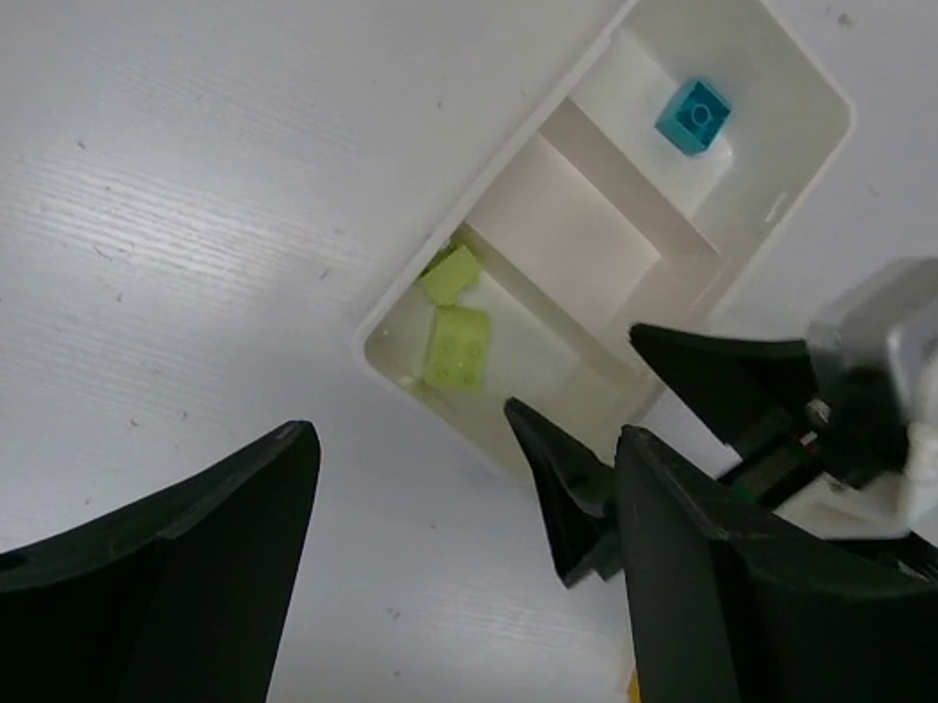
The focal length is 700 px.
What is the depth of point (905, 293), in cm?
15.9
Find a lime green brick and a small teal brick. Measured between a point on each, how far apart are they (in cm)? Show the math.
Lime green brick: at (461, 332), depth ≈ 40.0 cm
Small teal brick: at (699, 110), depth ≈ 43.6 cm
Difference in the image plane ≈ 20.4 cm
Depth difference = 43.6 − 40.0 = 3.6 cm
Distance = √(difference in the image plane² + depth difference²) = √(20.4² + 3.6²) = 20.7 cm
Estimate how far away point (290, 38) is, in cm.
38.0
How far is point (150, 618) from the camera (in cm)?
8.1
